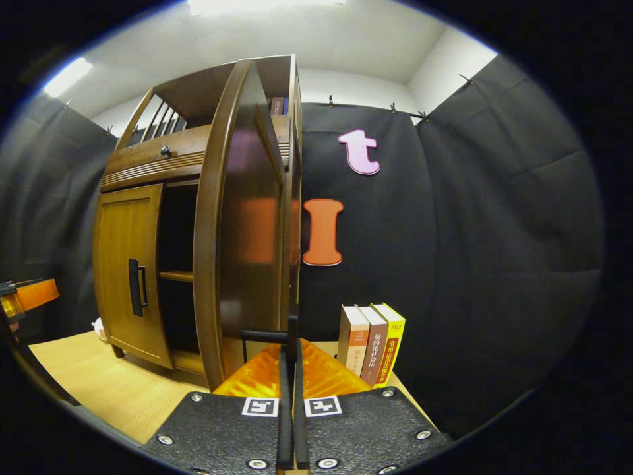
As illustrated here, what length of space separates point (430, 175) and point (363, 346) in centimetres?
105.4

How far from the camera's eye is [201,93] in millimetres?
623

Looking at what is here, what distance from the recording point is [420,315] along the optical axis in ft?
3.048

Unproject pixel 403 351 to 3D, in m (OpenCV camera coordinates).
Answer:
(0.486, 0.675, 0.904)

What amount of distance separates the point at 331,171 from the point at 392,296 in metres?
0.751

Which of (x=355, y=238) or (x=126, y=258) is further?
(x=355, y=238)

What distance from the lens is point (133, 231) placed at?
332 mm

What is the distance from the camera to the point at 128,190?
333 millimetres

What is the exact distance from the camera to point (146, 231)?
0.336m

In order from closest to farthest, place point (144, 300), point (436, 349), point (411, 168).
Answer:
point (144, 300)
point (436, 349)
point (411, 168)

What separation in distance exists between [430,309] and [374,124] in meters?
1.204

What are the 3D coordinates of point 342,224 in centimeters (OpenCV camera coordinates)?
(12.3, -6.8, 98.0)

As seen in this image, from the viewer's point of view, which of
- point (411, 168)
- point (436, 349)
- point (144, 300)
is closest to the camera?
point (144, 300)

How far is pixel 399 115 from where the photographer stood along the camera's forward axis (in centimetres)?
108.3

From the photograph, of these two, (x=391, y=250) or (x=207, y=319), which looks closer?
(x=207, y=319)

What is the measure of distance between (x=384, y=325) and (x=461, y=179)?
88.3 centimetres

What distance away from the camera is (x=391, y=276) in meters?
0.959

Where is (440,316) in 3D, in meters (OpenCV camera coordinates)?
(0.644, 0.436, 0.867)

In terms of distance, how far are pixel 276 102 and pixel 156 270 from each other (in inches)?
28.71

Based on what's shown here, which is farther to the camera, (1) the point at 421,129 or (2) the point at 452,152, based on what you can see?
(1) the point at 421,129

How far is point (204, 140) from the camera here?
35.3cm

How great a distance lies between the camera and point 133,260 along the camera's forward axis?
0.316 m

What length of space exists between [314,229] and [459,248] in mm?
708
